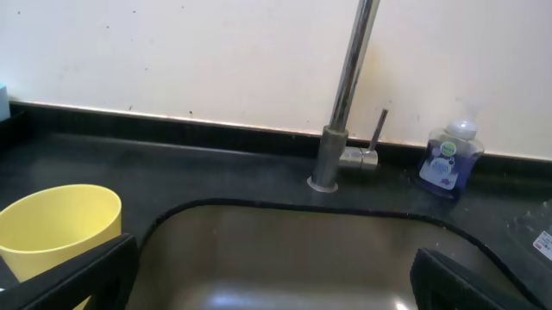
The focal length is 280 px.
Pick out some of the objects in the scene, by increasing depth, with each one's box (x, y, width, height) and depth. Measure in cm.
yellow cup: [0, 184, 122, 98], 22.3 cm
metal faucet: [307, 0, 73, 193], 38.7 cm
metal sink: [127, 206, 396, 104], 39.1 cm

